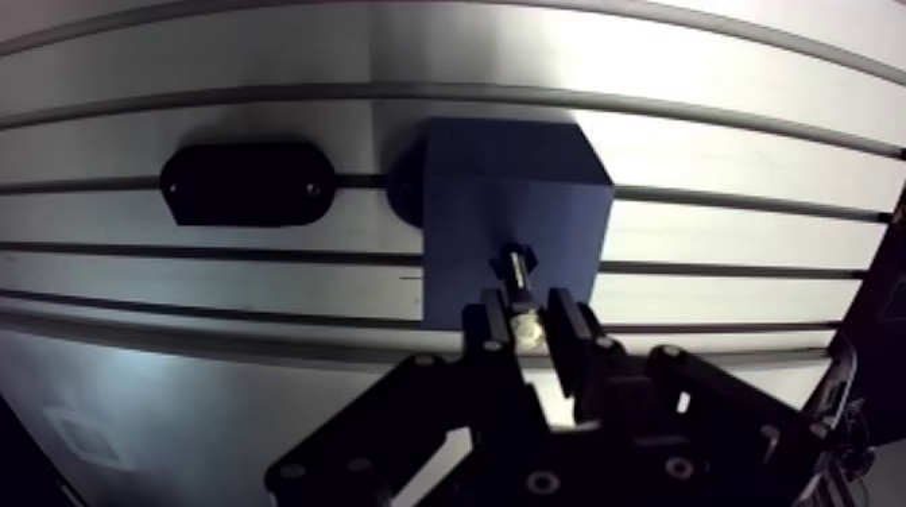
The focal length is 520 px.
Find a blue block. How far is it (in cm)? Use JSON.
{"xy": [472, 223], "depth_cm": 20.3}
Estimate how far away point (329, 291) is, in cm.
31.6
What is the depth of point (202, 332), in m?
0.344
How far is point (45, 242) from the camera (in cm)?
30.5
